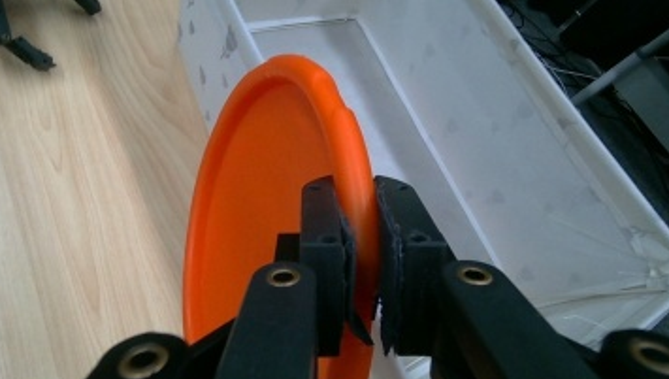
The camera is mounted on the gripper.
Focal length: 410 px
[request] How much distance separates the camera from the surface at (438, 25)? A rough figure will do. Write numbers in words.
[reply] Four hundred eighty-seven millimetres
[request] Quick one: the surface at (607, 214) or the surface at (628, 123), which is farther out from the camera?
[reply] The surface at (628, 123)
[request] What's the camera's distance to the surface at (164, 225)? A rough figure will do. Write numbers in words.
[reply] Four hundred millimetres
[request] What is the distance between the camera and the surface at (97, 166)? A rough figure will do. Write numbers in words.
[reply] Four hundred one millimetres
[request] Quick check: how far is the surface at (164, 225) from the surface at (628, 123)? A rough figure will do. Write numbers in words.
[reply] Two thousand one hundred twenty-seven millimetres
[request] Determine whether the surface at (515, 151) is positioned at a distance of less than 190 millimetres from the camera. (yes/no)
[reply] No
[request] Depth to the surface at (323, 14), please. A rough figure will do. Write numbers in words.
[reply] Five hundred seventy millimetres
